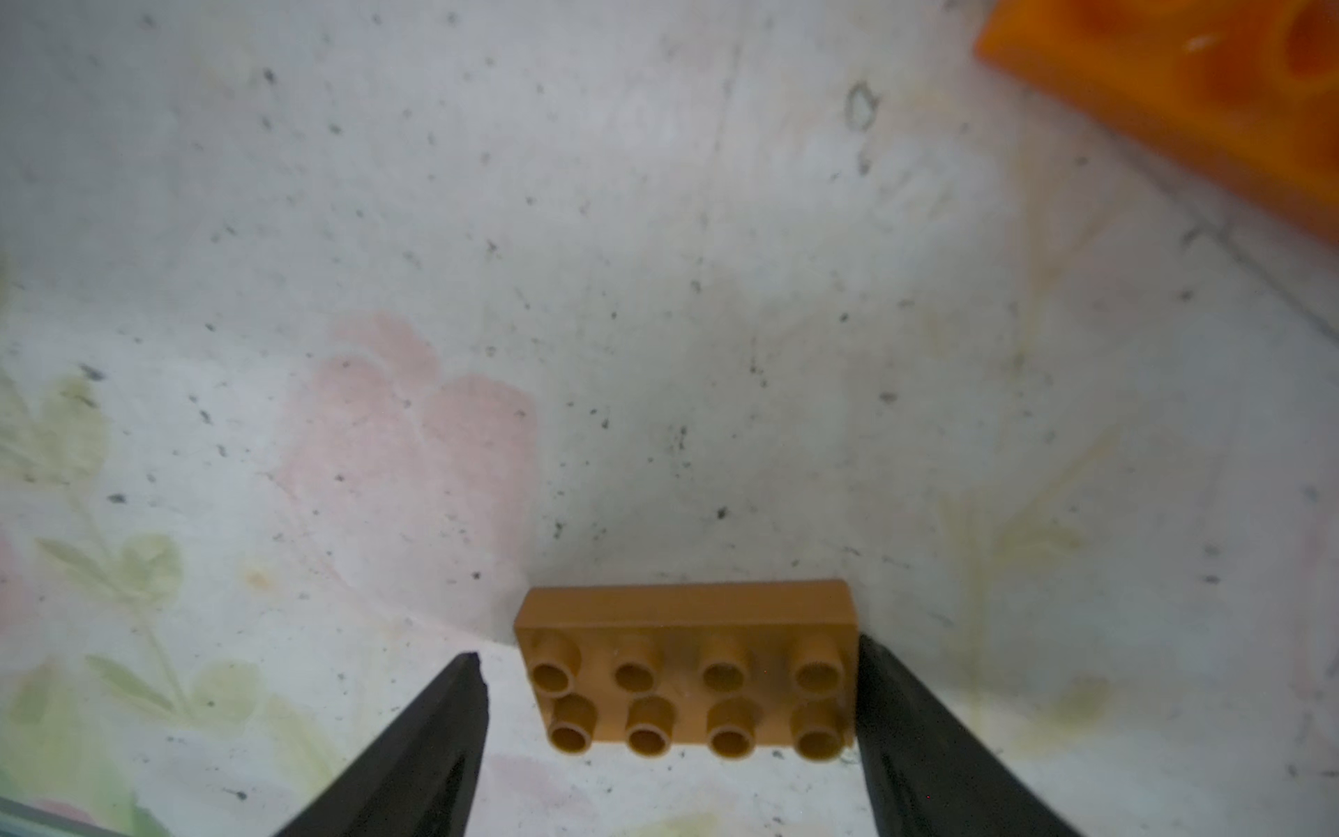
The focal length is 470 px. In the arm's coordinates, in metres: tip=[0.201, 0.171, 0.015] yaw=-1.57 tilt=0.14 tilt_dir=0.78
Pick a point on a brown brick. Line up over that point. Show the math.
Brown brick: pixel (687, 674)
Spot straight below the gripper: (666, 677)
Offset right in the image ≈ 0.005 m
Offset up in the image ≈ 0.004 m
Image right, in the arm's axes = (cos(yaw), sin(yaw)) = (cos(-1.57), sin(-1.57)) = (0.001, -1.000)
Image up, in the arm's axes = (-sin(yaw), cos(yaw)) = (1.000, 0.001)
Move = offset right × image right + offset up × image up = 0.005 × (0.001, -1.000) + 0.004 × (1.000, 0.001) = (0.004, -0.005) m
New position = tip + move = (0.201, 0.171) + (0.004, -0.005) = (0.205, 0.166) m
Length of the move = √(0.004² + (-0.005)²) = 0.006 m
Lined up before moving (within 0.02 m)? 0.006 < 0.02, so yes
